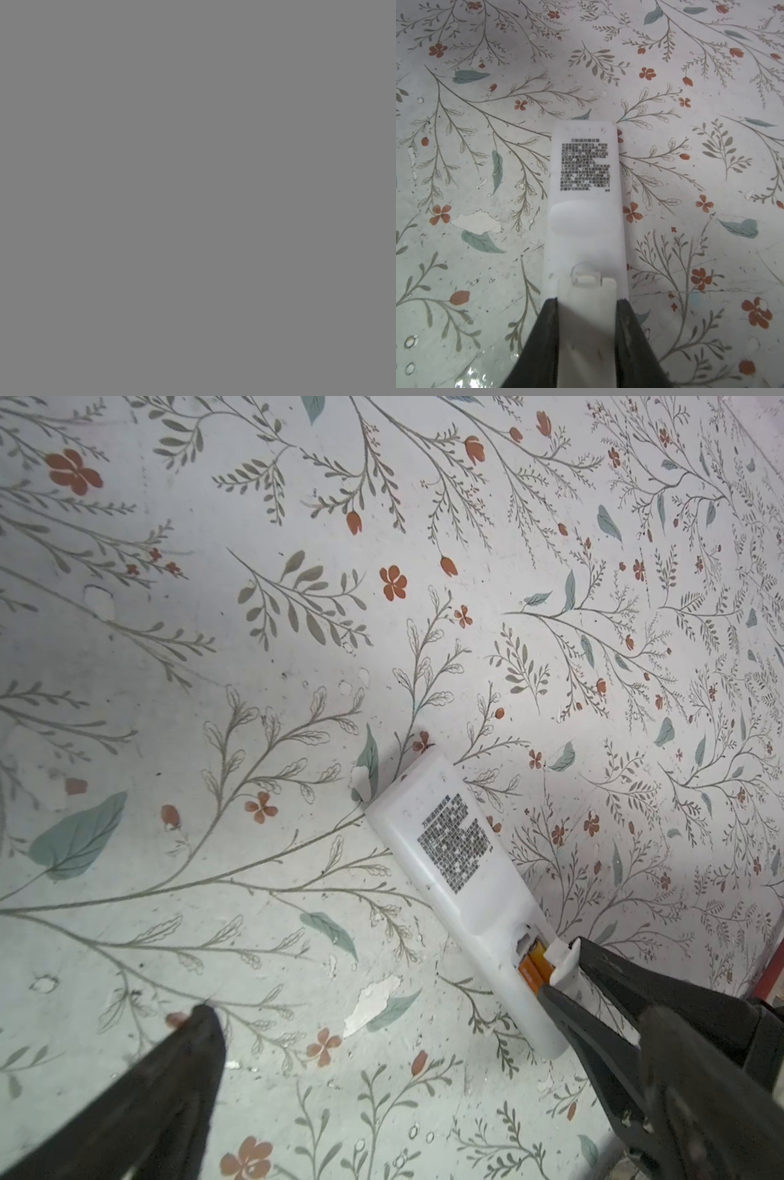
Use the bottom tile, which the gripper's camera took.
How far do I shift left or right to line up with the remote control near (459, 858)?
Right 13mm
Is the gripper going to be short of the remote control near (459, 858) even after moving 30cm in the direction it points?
No
